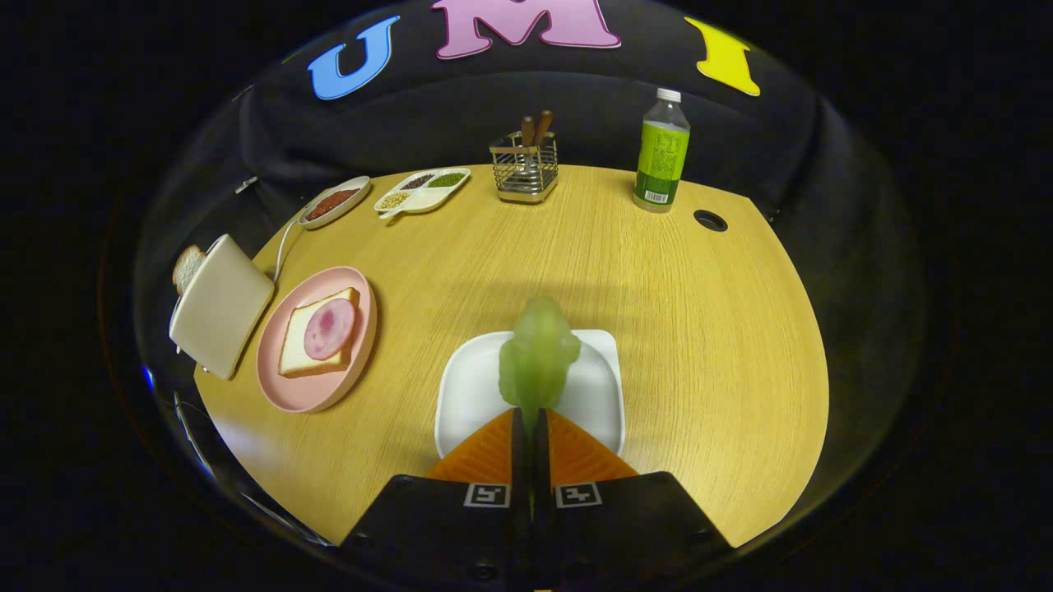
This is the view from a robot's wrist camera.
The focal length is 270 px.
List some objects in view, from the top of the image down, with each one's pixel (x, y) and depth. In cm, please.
green bottle: [665, 133], 22.2 cm
metal wire basket: [528, 174], 32.2 cm
white divided dish: [424, 199], 39.0 cm
ham slice: [330, 327], 22.2 cm
white divided dish: [470, 397], 19.6 cm

